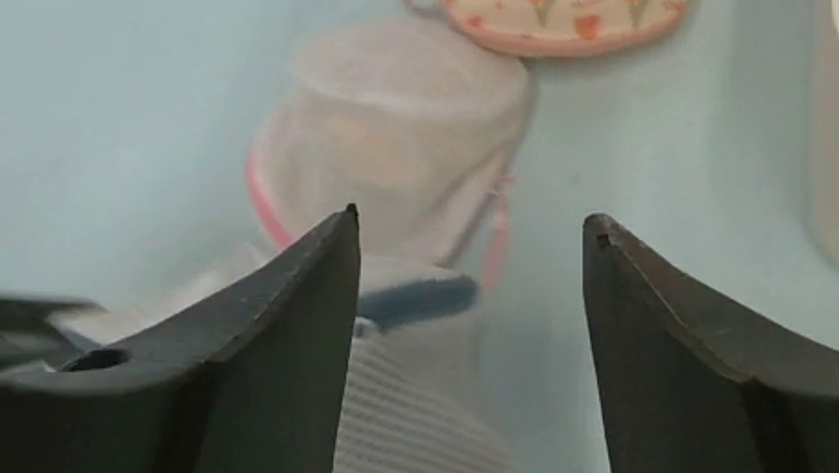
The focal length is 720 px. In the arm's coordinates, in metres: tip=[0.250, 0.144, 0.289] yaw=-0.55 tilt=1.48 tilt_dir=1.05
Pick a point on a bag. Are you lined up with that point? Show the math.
Bag: at (402, 118)
Going straight down, the gripper lands at: (618, 462)
Error right in the picture ≈ -0.096 m
Error up in the picture ≈ 0.177 m
Picture right, in the arm's axes = (cos(yaw), sin(yaw)) = (cos(-0.55), sin(-0.55)) = (0.853, -0.523)
Picture up, in the arm's axes = (-sin(yaw), cos(yaw)) = (0.523, 0.853)
Move = error right × picture right + error up × picture up = -0.096 × (0.853, -0.523) + 0.177 × (0.523, 0.853) = (0.011, 0.201) m
New position = tip + move = (0.250, 0.144) + (0.011, 0.201) = (0.261, 0.345) m
Length of the move = √(0.011² + 0.201²) = 0.201 m
Lined up (within 0.02 m)? 0.201 ≥ 0.02, so no
